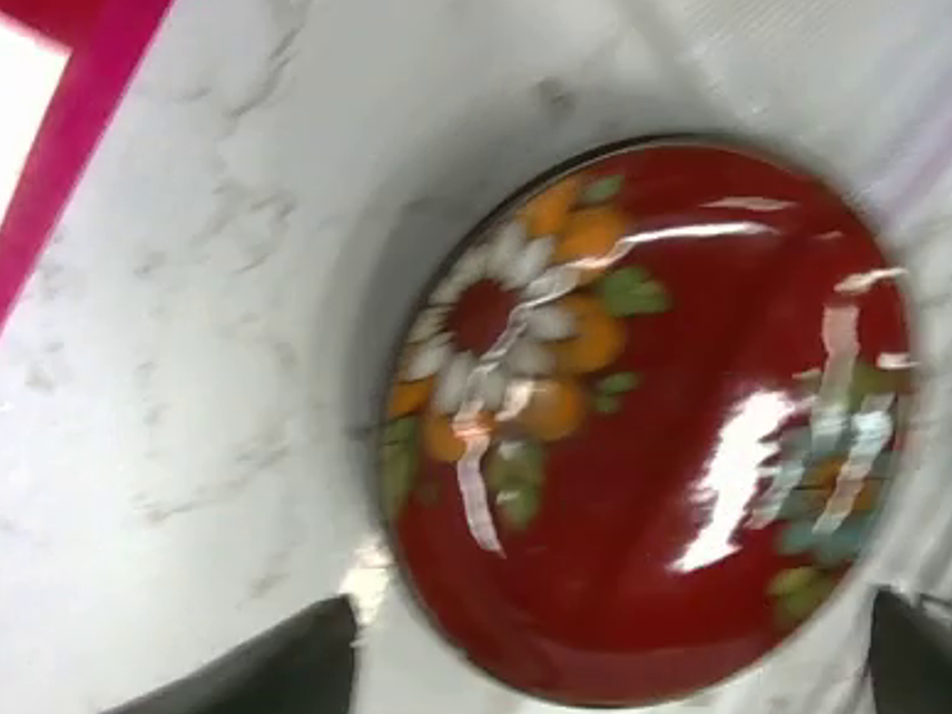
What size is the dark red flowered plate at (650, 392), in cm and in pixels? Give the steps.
True size ≈ 15.3 cm
Opposite edges: (541, 695), (743, 148)
Size in the image = √((743 - 541)² + (695 - 148)²) = 583 px
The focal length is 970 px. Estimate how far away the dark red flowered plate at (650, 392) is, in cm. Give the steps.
Depth = focal length · true size / size in the image = 970 · 15.3 / 583 = 25.5 cm
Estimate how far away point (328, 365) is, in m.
0.232
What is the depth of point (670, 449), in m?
0.271
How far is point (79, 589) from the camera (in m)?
0.228
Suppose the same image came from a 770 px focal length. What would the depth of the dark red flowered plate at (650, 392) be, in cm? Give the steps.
Depth = focal length · true size / size in the image = 770 · 15.3 / 583 = 20.2 cm
